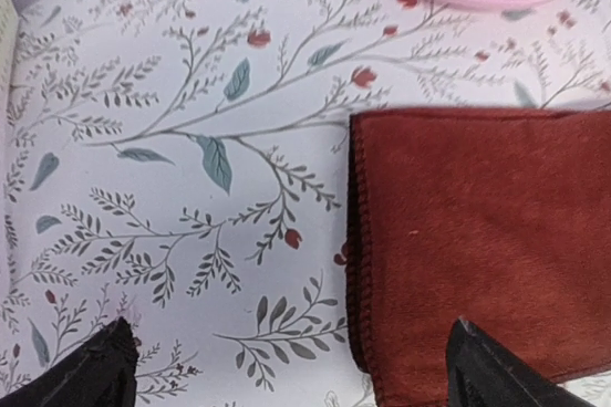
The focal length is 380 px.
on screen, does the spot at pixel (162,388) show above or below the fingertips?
In the shot, the spot at pixel (162,388) is below the fingertips.
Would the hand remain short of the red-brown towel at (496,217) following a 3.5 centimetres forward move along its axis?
yes
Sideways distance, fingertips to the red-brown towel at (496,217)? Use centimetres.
To line the gripper up with the red-brown towel at (496,217), it needs to move 10.0 centimetres right.
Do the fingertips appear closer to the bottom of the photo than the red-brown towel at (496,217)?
Yes.
